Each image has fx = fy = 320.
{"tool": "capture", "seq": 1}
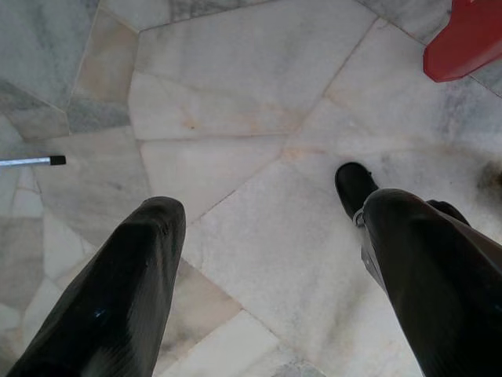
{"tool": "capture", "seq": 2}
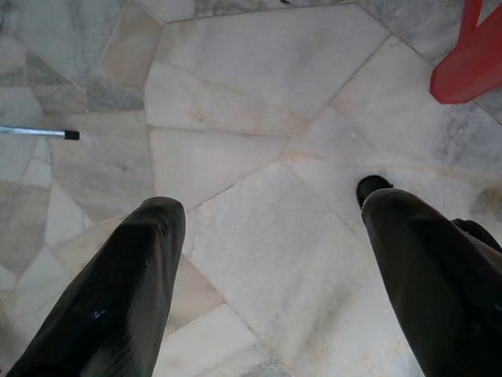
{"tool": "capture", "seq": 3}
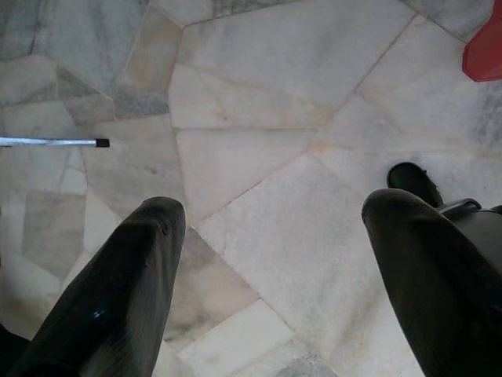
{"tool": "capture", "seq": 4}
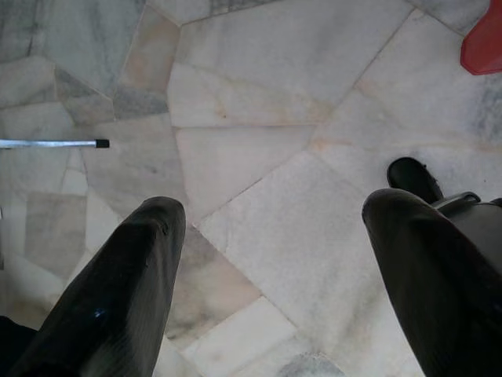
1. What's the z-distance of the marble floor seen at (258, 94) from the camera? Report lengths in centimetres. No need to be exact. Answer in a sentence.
I'd estimate 67 cm.
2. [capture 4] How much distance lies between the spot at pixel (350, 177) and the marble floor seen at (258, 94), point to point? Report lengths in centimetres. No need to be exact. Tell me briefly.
25 cm
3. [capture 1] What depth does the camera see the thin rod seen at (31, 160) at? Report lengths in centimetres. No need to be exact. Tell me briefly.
Estimated at 74 cm.
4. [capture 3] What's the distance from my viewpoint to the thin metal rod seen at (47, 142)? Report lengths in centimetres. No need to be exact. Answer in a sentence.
The depth is 77 cm.
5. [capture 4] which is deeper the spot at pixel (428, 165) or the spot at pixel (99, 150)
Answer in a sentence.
It's the spot at pixel (99, 150).
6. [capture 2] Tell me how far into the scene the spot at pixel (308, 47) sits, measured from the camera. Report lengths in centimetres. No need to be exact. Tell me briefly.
63 cm from the camera.
